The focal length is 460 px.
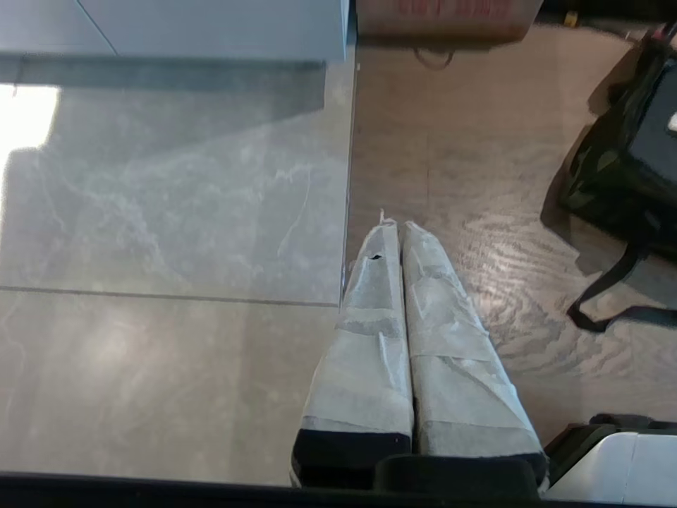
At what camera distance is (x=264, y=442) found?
2.101ft

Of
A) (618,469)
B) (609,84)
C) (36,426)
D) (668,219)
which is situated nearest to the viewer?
(618,469)

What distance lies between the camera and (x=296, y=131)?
77.8cm

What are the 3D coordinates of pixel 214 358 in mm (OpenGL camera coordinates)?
(-182, -155, -677)

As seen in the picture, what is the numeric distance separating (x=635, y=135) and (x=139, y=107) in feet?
2.560

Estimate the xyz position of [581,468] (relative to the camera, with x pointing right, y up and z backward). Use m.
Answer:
(0.216, -0.190, -0.387)

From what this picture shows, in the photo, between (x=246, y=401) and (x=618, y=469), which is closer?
(x=618, y=469)

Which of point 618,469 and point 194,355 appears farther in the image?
point 194,355

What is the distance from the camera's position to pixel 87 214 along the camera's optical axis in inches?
29.75

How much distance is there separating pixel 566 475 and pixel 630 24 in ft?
2.652

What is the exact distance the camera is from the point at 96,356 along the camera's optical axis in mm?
690

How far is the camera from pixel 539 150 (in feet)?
2.440

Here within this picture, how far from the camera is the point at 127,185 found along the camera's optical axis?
766mm

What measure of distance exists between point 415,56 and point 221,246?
47.5cm

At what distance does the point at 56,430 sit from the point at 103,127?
49.4 centimetres

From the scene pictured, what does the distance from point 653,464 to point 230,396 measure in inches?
20.26

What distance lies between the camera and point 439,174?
74.2cm

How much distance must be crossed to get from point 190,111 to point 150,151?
9.8cm

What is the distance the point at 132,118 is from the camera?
0.802m

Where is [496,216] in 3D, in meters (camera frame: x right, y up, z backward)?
(0.255, 0.060, -0.717)

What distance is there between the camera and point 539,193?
0.723 metres

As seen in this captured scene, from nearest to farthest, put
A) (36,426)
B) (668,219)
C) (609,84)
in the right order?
1. (668,219)
2. (36,426)
3. (609,84)

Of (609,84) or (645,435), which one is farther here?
(609,84)
